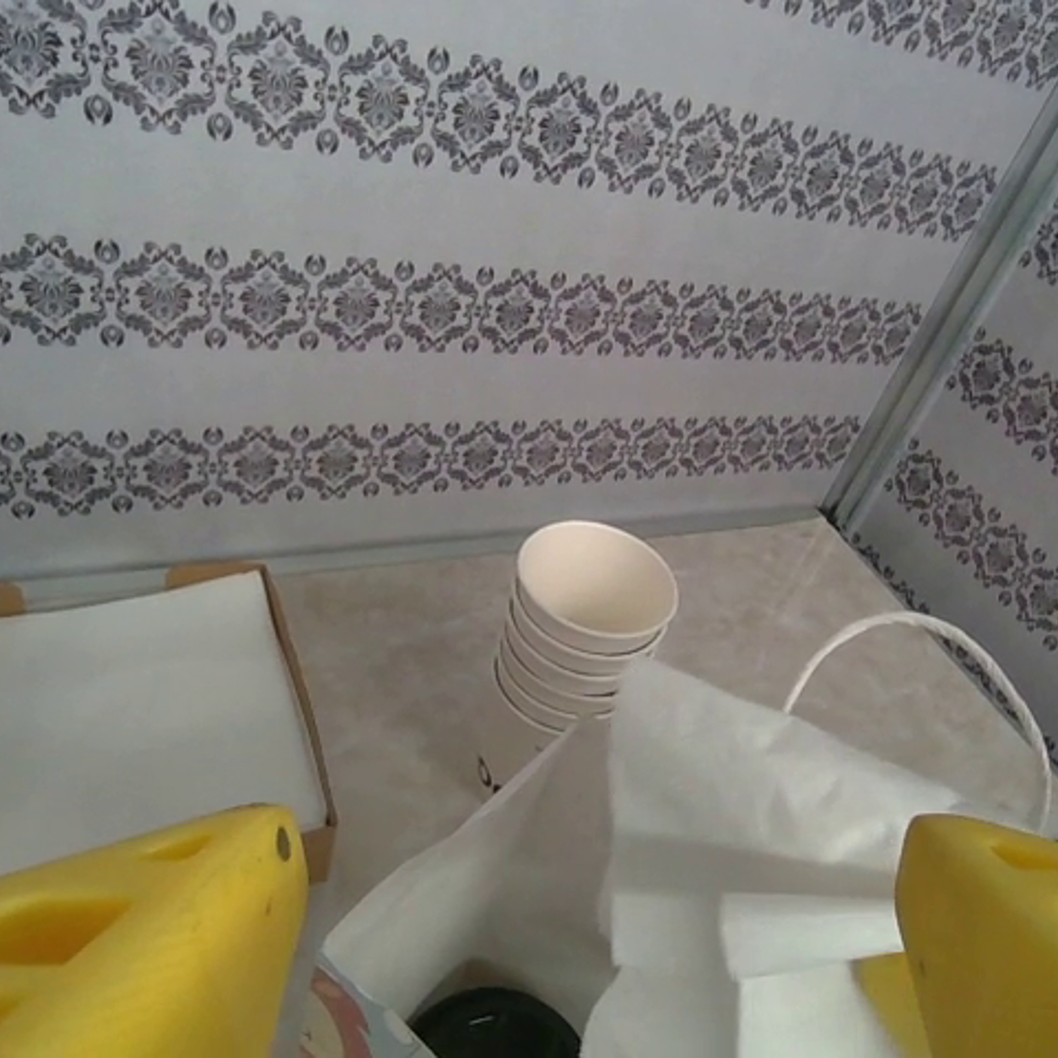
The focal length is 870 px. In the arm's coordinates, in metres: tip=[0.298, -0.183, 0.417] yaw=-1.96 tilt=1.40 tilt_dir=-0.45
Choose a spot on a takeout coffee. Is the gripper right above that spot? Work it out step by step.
Takeout coffee: pixel (483, 1028)
Going straight down, the gripper lands: below the picture
Gap right in the picture ~ 0.040 m
Gap up in the picture ~ 0.103 m
Picture right, in the arm's axes = (cos(yaw), sin(yaw)) = (cos(-1.96), sin(-1.96)) = (-0.379, -0.925)
Picture up, in the arm's axes = (-sin(yaw), cos(yaw)) = (0.925, -0.379)
Move = gap right * picture right + gap up * picture up = 0.040 * (-0.379, -0.925) + 0.103 * (0.925, -0.379) = (0.080, -0.076) m
Target = tip + move = (0.298, -0.183) + (0.080, -0.076) = (0.378, -0.259) m
Distance to move = sqrt(0.080**2 + (-0.076)**2) = 0.110 m
Lined up (within 0.02 m)? 0.110 >= 0.02, so no
